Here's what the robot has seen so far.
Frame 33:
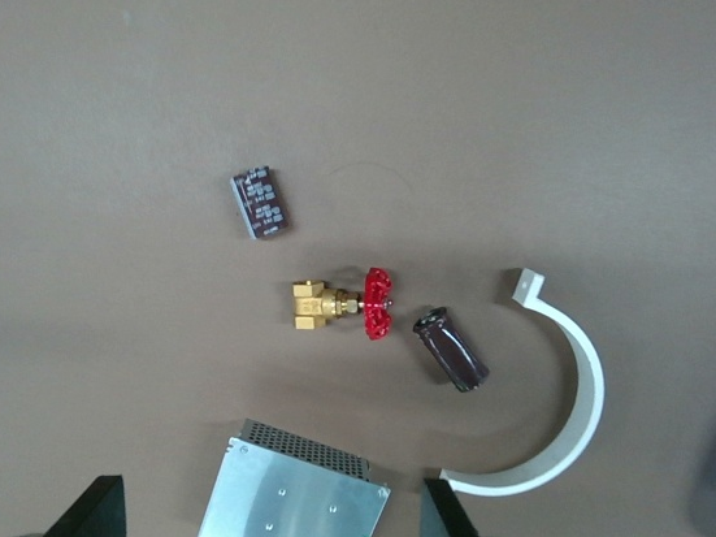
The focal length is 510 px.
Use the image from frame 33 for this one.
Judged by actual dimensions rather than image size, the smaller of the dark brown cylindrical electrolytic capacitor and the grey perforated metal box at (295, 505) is the dark brown cylindrical electrolytic capacitor.
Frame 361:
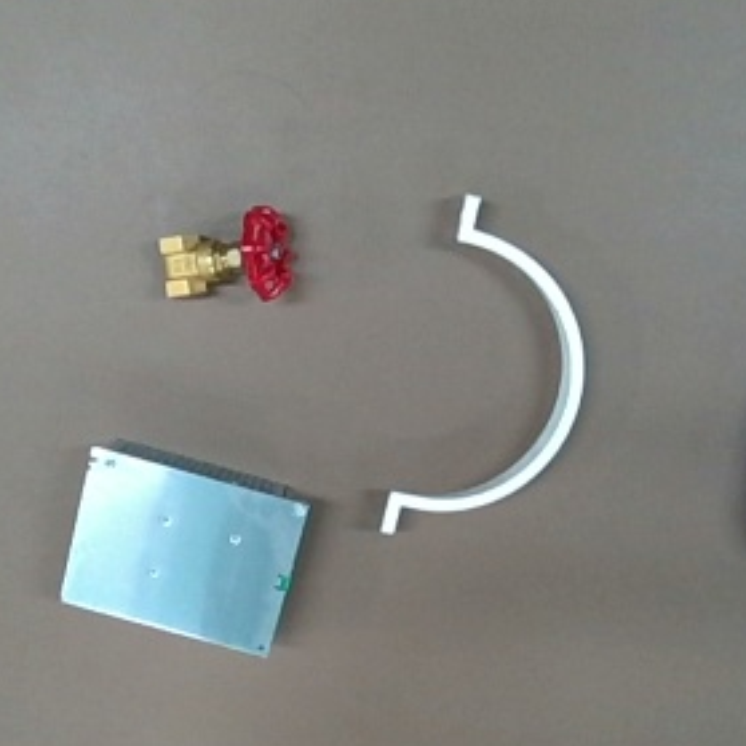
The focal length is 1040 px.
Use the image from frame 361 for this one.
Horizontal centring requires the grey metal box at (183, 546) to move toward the right.
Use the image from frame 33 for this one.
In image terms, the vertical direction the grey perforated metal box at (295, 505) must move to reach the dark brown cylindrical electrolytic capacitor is up.
